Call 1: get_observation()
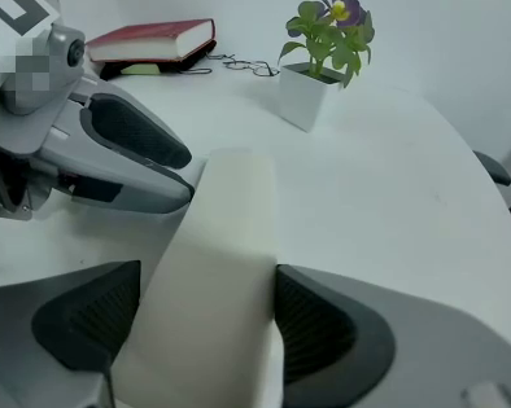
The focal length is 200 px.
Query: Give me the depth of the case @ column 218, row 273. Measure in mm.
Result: The depth is 87 mm.
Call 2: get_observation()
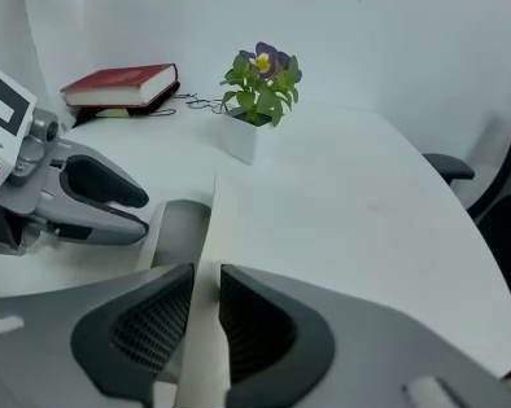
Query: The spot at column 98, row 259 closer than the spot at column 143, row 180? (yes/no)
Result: yes
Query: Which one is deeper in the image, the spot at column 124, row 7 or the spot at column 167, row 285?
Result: The spot at column 124, row 7 sits farther back.
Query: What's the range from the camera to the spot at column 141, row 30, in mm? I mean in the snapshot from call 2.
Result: Depth: 315 mm.
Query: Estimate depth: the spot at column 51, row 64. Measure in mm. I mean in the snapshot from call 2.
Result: Maybe 225 mm.
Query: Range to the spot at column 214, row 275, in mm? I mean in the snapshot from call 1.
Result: It's roughly 87 mm from the lens.
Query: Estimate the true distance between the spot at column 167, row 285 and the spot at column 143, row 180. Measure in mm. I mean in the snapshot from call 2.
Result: Around 198 mm, point to point.
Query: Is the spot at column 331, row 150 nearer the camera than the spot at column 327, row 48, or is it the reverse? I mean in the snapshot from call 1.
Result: The spot at column 327, row 48, by the look of it.
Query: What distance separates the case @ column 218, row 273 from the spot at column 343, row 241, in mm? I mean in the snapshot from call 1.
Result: Estimated: 102 mm.
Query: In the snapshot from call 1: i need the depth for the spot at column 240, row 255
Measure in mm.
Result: I'd say 94 mm.
